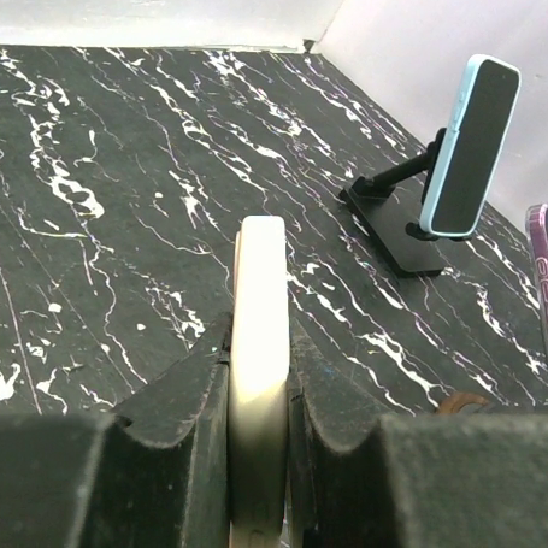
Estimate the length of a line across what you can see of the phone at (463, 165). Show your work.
True size ≈ 15.2 cm
Endpoints: (441, 237), (496, 59)
Size in pixels = √((496 − 441)² + (237 − 59)²) = 186 px
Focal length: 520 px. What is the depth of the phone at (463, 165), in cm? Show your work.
Distance from the camera = focal length × true size / size in pixels = 520 × 15.2 / 186 = 42.5 cm
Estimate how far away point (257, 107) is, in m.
0.578
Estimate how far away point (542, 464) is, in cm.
3.2
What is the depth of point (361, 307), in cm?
41.8
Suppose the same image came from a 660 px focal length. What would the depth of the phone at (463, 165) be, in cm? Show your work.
Distance from the camera = focal length × true size / size in pixels = 660 × 15.2 / 186 = 53.9 cm
